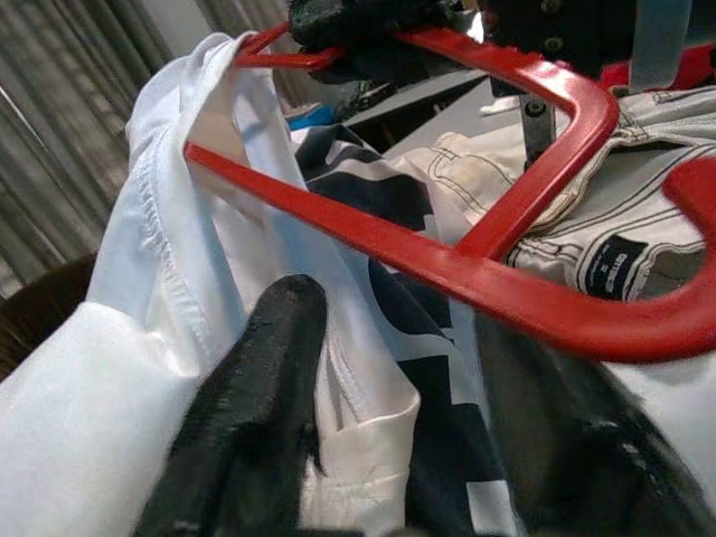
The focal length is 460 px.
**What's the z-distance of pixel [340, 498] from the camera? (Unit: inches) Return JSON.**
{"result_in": 5.4}

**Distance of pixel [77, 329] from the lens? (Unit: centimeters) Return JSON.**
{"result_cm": 12.8}

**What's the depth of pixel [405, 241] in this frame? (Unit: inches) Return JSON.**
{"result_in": 2.7}

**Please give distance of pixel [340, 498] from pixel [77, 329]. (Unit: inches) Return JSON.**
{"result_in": 3.6}

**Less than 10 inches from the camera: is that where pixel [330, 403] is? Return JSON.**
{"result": true}

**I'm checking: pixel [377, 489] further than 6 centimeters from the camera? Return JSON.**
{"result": true}

